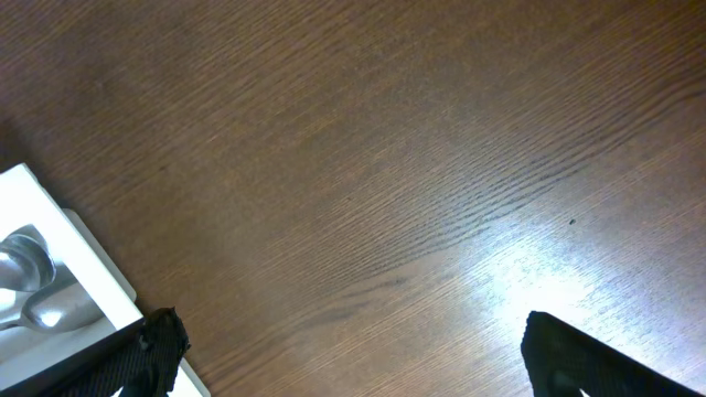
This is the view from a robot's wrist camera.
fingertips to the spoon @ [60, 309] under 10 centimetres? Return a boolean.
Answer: false
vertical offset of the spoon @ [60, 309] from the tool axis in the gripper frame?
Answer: 10.3 centimetres down
